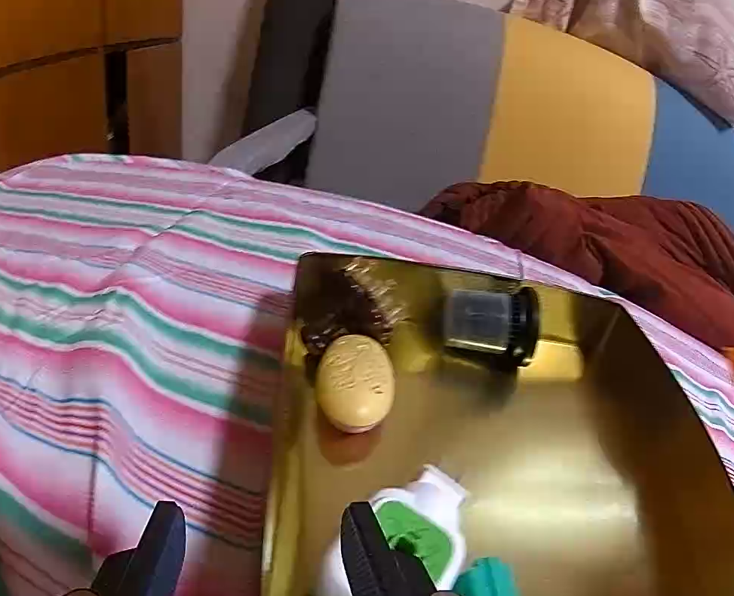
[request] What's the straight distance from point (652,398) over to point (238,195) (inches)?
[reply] ~18.0 inches
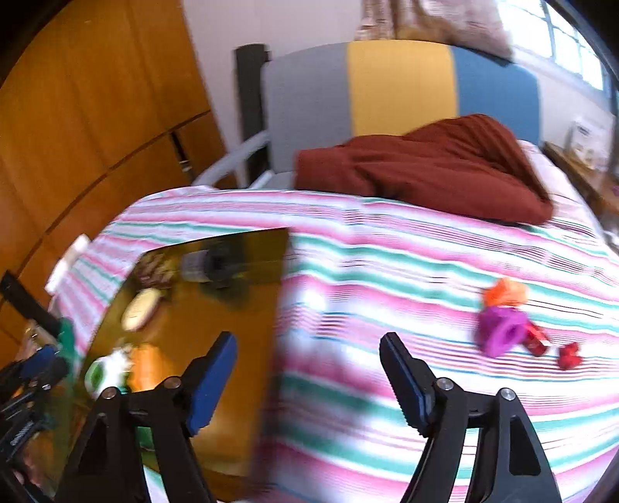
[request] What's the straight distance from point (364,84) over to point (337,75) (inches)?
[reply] ~4.1 inches
